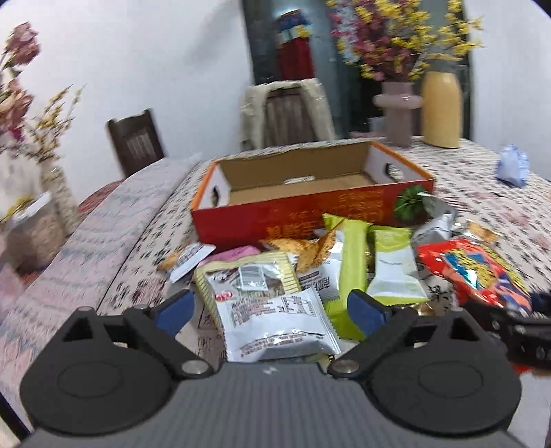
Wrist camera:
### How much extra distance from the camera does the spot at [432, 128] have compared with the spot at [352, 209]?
around 352 millimetres

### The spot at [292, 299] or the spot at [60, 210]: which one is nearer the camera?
the spot at [292, 299]

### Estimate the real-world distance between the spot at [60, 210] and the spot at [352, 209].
around 605 millimetres

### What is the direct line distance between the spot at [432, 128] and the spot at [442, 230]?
around 627 millimetres

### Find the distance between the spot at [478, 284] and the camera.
around 149 millimetres

